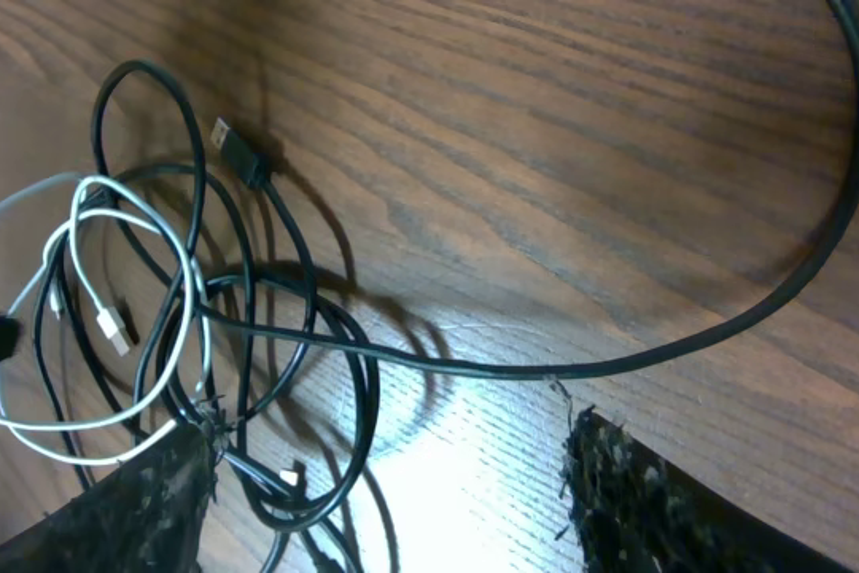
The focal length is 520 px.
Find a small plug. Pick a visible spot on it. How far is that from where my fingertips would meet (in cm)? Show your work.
Where the fingertips would meet: at (374, 474), depth ≈ 9.5 cm
Small plug: at (110, 320), depth ≈ 28.3 cm
Ahead = object depth - fingertip depth = 28.3 - 9.5 = 18.8 cm
Right of the fingertips ≈ -14.6 cm
Down from the fingertips ≈ -1.5 cm
Distance = sqrt(ahead^2 + right^2 + down^2) = sqrt(18.8^2 + (-14.6)^2 + (-1.5)^2) = 23.9 cm
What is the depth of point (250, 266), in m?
0.236
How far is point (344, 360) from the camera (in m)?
0.228
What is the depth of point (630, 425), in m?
0.180
